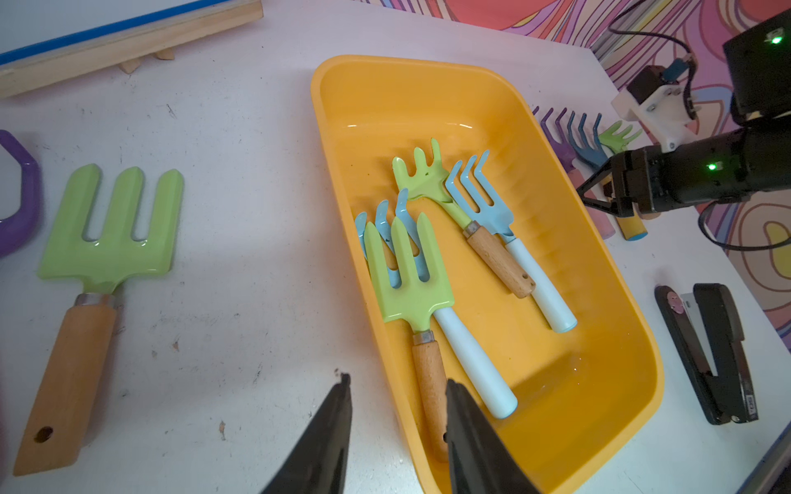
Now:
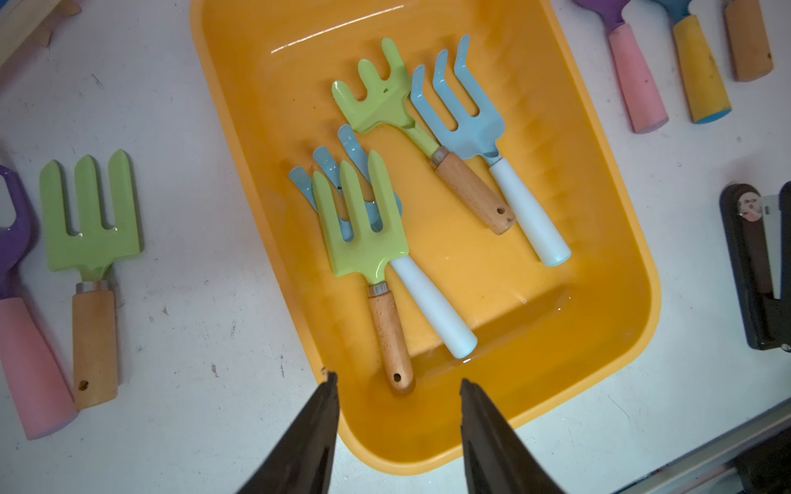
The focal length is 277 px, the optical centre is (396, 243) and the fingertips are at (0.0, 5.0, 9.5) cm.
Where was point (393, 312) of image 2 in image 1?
[440, 362]
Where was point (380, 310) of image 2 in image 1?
[430, 357]
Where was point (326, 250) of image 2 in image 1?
[376, 294]
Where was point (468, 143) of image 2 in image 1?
[488, 224]
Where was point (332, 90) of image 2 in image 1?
[393, 163]
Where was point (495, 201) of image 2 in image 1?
[519, 268]
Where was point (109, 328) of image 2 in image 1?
[101, 357]
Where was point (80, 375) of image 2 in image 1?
[44, 418]
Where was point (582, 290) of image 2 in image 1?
[587, 357]
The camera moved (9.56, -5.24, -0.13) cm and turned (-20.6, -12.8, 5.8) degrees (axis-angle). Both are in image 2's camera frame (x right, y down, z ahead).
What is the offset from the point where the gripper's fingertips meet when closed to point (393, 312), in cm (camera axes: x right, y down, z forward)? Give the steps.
In image 1: (440, 362)
Lens distortion: small
With the camera's turn undone = (440, 362) rotated by (20.6, 12.8, -5.8) degrees = (508, 252)
Disparity in x = 508 - 393 = 115 px
Pixels from centre = 508 - 396 = 112 px
Depth = (focal length * move right - pixels from centre * move ahead) / disparity = (277 * 9.56 - 112 * (-0.13)) / 115 = (2648.12 - (-14.56)) / 115 = 2662.68 / 115 = 23.2 cm
Right of the camera ≈ -0.2 cm
Down from the camera ≈ 5.4 cm
Offset = (right, down, depth) - fingertips = (-0.2, 5.4, 23.2) - (0.0, 5.0, 9.5) = (-0.2, 0.4, 13.7) cm
Between the fingers? no
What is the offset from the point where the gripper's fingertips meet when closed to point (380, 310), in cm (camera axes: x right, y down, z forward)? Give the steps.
In image 1: (430, 357)
Lens distortion: small
With the camera's turn undone = (430, 357) rotated by (20.6, 12.8, -5.8) degrees = (497, 248)
Disparity in x = 497 - 380 = 117 px
Pixels from centre = 497 - 396 = 101 px
Depth = (focal length * move right - pixels from centre * move ahead) / disparity = (277 * 9.56 - 101 * (-0.13)) / 117 = (2648.12 - (-13.13)) / 117 = 2661.25 / 117 = 22.7 cm
Right of the camera ≈ -1.3 cm
Down from the camera ≈ 5.1 cm
Offset = (right, down, depth) - fingertips = (-1.3, 5.1, 22.7) - (0.0, 5.0, 9.5) = (-1.3, 0.1, 13.2) cm
Between the fingers? no
